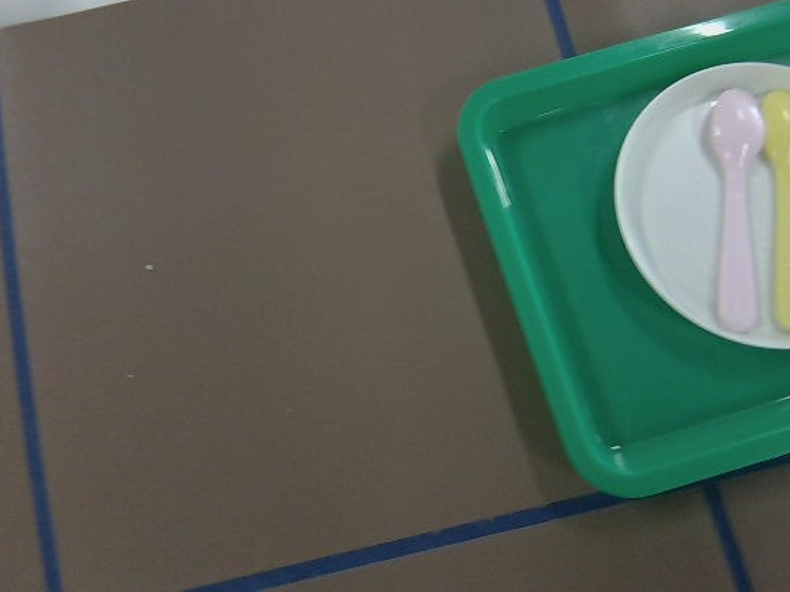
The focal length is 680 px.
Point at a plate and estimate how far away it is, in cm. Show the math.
Position in the image: (666, 170)
Edge pixels: (756, 63), (756, 345)
Apparent size = 345 − 63 = 282 px
True size ≈ 18.2 cm
Depth = focal length × true size / apparent size = 680 × 18.2 / 282 = 43.9 cm
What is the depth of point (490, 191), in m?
0.426
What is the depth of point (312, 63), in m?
0.469
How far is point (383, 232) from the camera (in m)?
0.443
